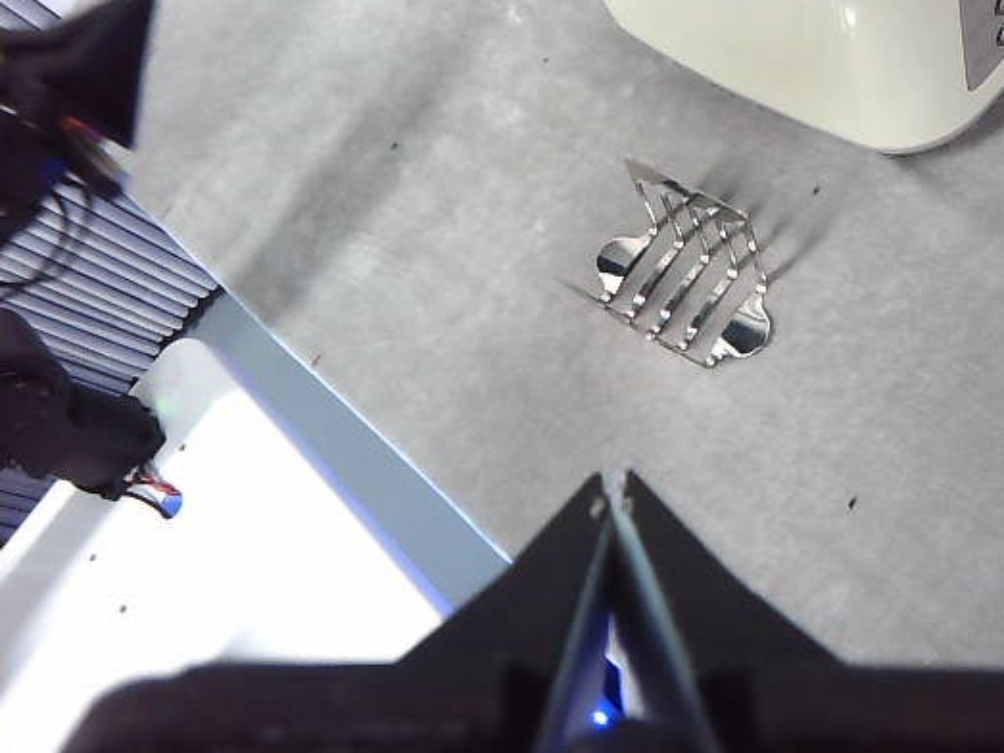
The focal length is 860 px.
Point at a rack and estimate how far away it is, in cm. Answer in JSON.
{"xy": [690, 264], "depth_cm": 47.3}
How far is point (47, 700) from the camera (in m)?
0.55
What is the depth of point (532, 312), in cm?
50.4
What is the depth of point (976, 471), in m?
0.38
